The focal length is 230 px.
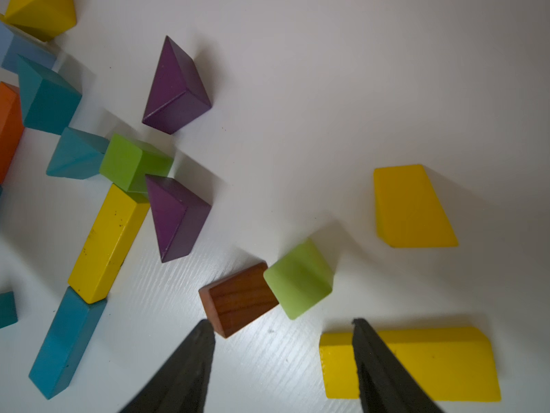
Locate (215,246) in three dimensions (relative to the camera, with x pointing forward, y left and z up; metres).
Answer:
(0.176, 0.045, -0.028)

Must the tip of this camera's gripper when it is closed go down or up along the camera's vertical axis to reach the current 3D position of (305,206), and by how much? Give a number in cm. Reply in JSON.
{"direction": "up", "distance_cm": 4.9}

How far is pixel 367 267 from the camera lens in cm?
14.9

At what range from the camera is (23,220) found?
0.746 ft

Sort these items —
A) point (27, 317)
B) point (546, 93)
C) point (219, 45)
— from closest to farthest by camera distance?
point (546, 93) < point (219, 45) < point (27, 317)

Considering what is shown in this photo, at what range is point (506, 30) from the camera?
12.9 cm

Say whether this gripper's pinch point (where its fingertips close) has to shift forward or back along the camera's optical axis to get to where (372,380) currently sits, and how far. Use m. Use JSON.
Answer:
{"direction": "back", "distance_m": 0.018}

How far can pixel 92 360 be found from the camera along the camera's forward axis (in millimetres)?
206

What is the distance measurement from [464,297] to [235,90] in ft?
0.644

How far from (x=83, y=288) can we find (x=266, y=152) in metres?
0.181

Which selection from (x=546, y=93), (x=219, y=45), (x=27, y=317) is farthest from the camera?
(x=27, y=317)

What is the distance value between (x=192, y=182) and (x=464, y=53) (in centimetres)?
19.6

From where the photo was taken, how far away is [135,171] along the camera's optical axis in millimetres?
161

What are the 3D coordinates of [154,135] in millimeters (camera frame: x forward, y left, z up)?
(190, 98, 55)

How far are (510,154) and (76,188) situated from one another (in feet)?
1.066

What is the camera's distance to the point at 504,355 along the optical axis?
5.20 inches

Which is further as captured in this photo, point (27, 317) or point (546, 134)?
point (27, 317)

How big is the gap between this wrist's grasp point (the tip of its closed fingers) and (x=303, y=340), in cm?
7.5

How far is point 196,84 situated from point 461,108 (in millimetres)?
173

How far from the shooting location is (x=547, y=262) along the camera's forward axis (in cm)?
12.6

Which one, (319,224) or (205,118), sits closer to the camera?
(319,224)

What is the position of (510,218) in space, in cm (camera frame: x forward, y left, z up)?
(13.0, -13.5, -0.6)

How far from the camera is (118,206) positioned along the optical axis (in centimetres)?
18.4

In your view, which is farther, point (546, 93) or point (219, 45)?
point (219, 45)

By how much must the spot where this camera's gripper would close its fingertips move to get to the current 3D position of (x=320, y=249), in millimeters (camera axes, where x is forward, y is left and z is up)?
(60, -29, 22)

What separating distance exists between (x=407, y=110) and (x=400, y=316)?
12.1 centimetres

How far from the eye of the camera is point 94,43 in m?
0.207
